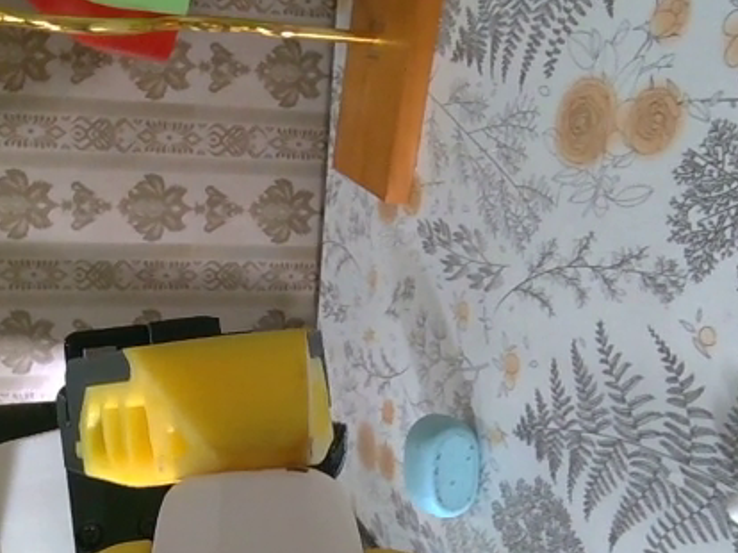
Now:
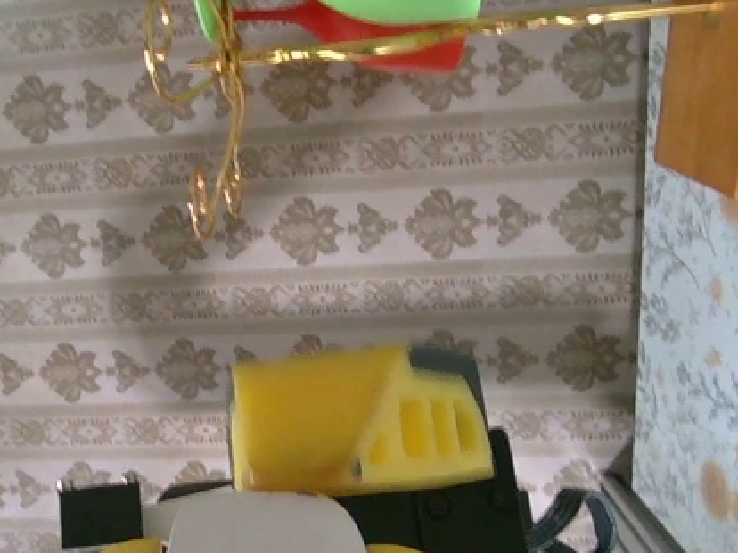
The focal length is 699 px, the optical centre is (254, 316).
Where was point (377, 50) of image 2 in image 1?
[95, 29]
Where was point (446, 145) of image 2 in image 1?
[160, 133]
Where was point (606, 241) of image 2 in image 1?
[296, 235]
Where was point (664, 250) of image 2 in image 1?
[338, 244]
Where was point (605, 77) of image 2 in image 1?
[299, 89]
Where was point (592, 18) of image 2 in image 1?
[286, 34]
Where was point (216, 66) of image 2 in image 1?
out of view
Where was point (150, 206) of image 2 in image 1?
out of view
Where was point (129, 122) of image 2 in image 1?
out of view
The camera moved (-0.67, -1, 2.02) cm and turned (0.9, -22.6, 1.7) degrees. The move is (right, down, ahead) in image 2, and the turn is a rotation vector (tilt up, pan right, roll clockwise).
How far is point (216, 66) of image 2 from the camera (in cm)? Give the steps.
Same point in image 1: out of view, so can't triangulate
Depth ≈ 47.5 cm
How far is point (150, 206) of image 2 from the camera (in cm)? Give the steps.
Same point in image 1: out of view, so can't triangulate
Depth ≈ 72.5 cm
